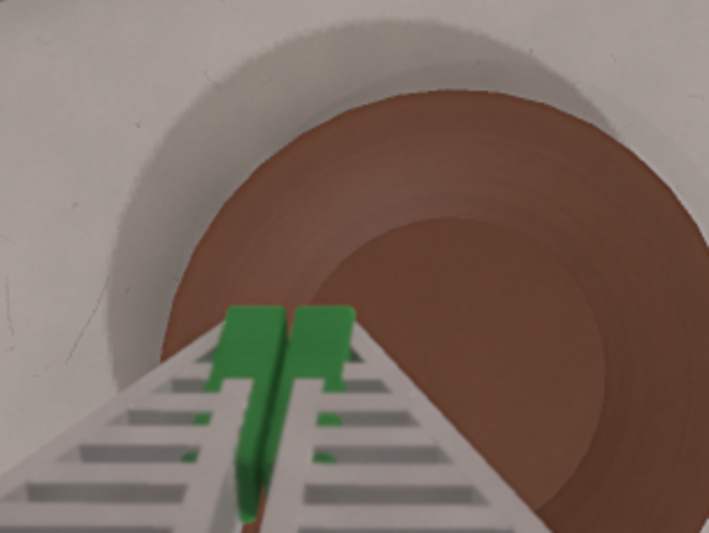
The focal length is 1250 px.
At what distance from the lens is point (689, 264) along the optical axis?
1.138ft

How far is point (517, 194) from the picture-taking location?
34.8cm

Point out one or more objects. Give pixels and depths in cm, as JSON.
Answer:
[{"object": "plate", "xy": [505, 303], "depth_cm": 35.4}]

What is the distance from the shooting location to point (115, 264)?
0.345m

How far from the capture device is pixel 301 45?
34.7 cm

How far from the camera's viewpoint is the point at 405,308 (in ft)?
1.151

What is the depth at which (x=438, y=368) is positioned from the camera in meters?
0.353

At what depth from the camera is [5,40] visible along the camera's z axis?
338 mm
